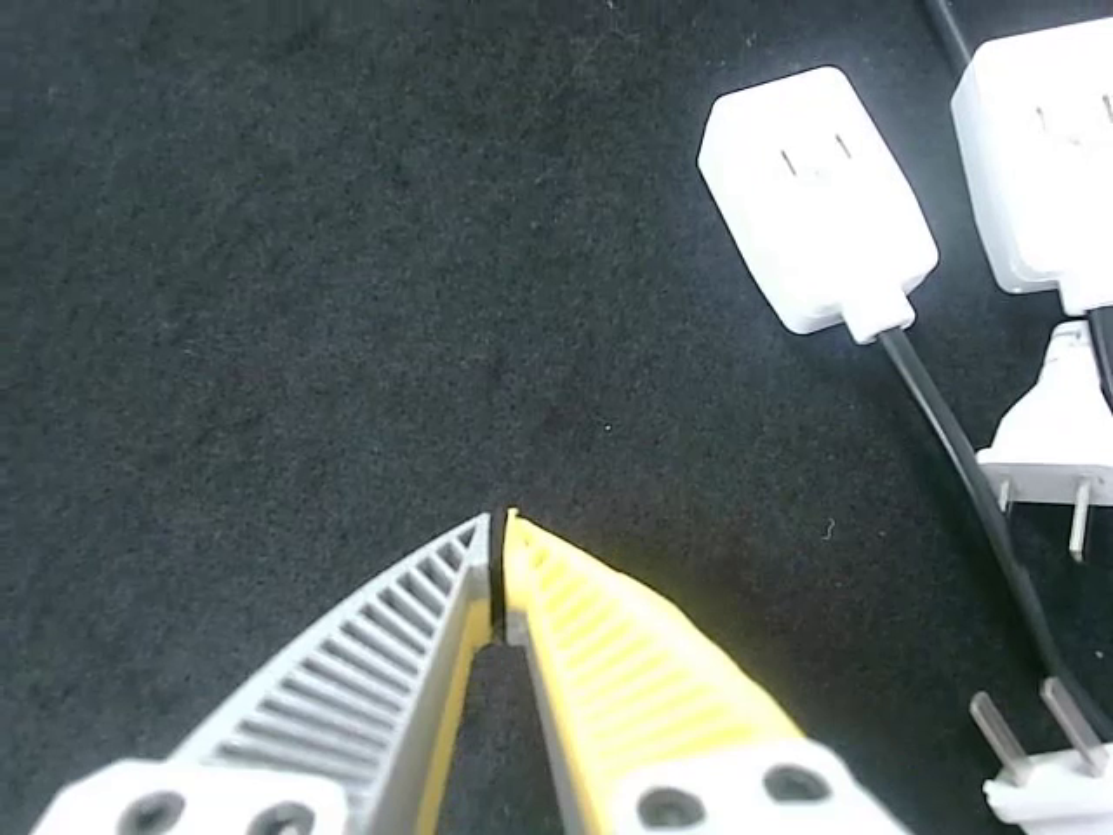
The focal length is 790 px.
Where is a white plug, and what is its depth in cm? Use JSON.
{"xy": [813, 195], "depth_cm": 15.4}
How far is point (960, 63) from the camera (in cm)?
18.4
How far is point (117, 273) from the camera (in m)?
0.172
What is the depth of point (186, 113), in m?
0.183
